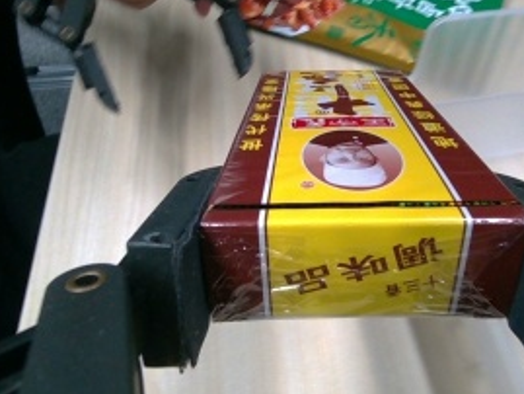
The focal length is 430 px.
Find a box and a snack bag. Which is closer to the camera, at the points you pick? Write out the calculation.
Box: at (365, 223), depth: about 7.2 cm
Snack bag: at (336, 0), depth: about 38.3 cm
Comparison: 7.2 < 38.3
Closer to the camera: box
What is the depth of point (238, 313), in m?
0.079
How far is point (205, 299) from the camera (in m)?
0.077
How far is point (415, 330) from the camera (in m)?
0.228
